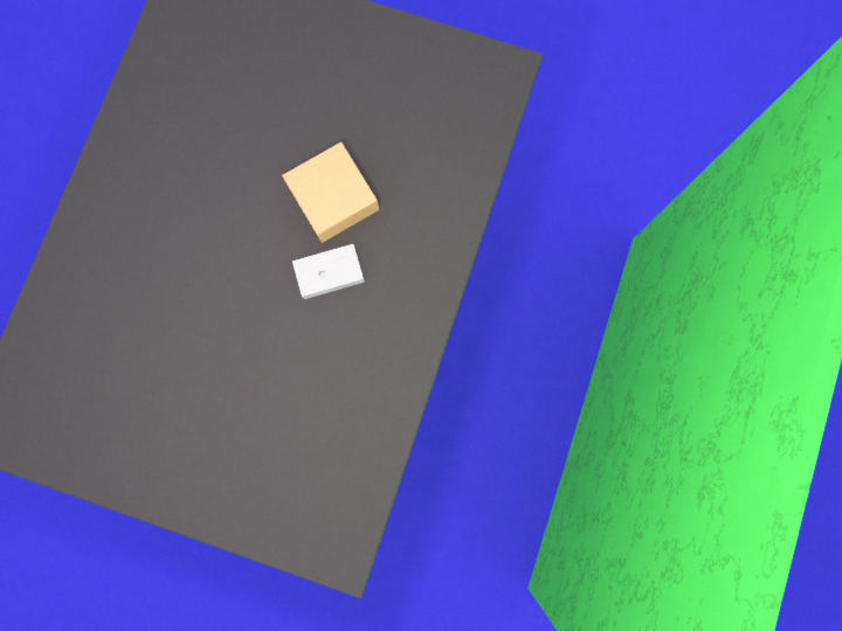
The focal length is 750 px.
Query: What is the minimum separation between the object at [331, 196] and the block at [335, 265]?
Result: roughly 0.8 inches
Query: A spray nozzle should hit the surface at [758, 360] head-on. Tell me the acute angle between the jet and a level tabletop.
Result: roughly 0°
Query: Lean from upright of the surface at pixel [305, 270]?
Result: roughly 90°
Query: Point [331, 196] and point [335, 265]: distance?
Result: roughly 3.7 inches
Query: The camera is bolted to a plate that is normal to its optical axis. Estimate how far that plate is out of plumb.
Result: roughly 81°
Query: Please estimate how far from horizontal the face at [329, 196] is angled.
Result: roughly 0°
